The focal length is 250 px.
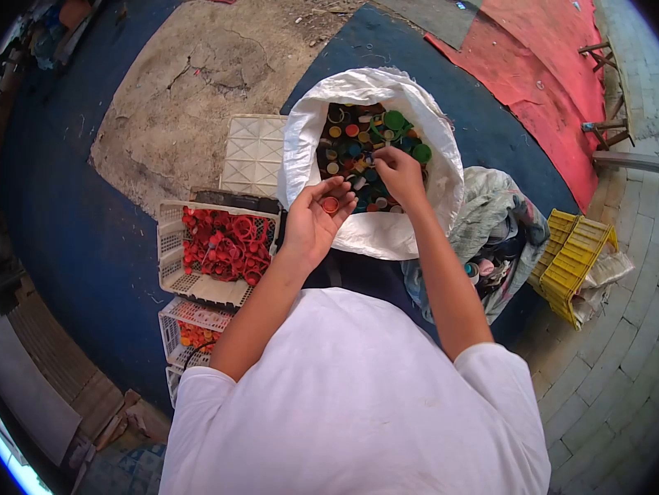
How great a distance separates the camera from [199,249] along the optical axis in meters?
0.950

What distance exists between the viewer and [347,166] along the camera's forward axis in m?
0.648

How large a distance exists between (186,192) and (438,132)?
1.403 m

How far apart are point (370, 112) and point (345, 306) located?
1.681 ft

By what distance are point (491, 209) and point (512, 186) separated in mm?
263

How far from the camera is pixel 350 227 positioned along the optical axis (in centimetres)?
48.5

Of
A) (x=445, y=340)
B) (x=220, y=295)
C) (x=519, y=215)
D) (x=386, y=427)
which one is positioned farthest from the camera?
(x=220, y=295)

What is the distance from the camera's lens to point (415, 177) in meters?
0.417

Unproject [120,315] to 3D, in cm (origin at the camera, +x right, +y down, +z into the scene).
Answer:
(-191.9, 61.7, 166.3)

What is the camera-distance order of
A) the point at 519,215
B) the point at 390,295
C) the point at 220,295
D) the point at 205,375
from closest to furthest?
1. the point at 205,375
2. the point at 390,295
3. the point at 519,215
4. the point at 220,295

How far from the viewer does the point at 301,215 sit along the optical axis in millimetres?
360

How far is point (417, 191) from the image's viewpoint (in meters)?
0.410

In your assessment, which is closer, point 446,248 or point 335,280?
point 446,248

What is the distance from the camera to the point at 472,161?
1.250m

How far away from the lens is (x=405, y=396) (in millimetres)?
213

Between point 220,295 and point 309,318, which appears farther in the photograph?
point 220,295

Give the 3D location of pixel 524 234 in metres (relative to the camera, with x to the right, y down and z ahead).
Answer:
(0.725, -0.051, 0.734)

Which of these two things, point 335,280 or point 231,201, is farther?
point 231,201

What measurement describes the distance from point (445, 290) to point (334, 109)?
53.2 centimetres

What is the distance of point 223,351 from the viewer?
0.342 meters

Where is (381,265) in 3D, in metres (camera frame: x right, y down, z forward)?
(0.149, 0.053, 0.721)

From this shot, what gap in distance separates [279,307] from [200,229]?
0.747 meters

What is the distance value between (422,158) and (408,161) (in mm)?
238
